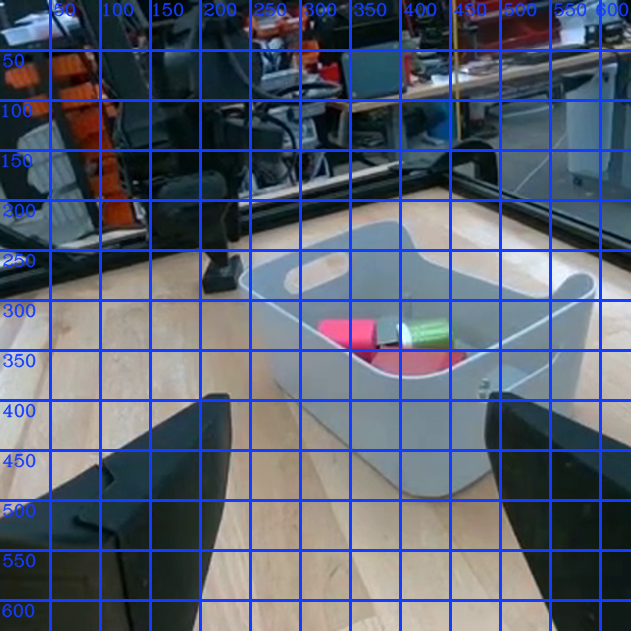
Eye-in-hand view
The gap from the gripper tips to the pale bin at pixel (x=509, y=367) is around 18 cm.
